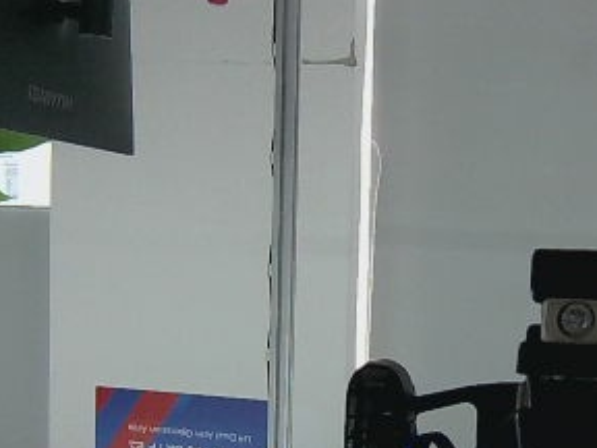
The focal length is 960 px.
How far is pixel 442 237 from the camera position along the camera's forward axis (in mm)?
2603

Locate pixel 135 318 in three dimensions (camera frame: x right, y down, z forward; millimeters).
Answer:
(-438, 259, 2694)

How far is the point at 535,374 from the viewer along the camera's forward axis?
0.230 m

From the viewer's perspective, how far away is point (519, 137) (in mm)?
2536

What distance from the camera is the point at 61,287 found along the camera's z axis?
2.760m

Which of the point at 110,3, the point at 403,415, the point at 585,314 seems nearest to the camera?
the point at 585,314

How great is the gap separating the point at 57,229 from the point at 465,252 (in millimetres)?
1117

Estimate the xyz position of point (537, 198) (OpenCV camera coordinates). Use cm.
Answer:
(63.3, -7.2, 252.3)

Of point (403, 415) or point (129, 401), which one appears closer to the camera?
point (403, 415)

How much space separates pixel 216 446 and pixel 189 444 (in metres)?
0.077

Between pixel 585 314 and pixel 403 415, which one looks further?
pixel 403 415

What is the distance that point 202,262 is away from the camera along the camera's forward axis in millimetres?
2634

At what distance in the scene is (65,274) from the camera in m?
2.755

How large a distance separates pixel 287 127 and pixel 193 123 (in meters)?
1.246

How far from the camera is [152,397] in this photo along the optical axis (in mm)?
2683

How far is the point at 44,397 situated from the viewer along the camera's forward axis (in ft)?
9.294

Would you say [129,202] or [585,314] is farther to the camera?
[129,202]

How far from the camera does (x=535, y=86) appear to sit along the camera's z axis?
252.0cm

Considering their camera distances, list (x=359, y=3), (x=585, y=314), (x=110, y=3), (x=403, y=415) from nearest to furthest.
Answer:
(x=585, y=314) < (x=403, y=415) < (x=110, y=3) < (x=359, y=3)

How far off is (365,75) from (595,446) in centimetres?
245.6

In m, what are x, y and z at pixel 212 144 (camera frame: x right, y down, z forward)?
(-0.222, -0.207, 2.623)

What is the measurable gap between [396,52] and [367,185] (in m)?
0.363

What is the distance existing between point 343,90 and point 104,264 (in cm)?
80.1
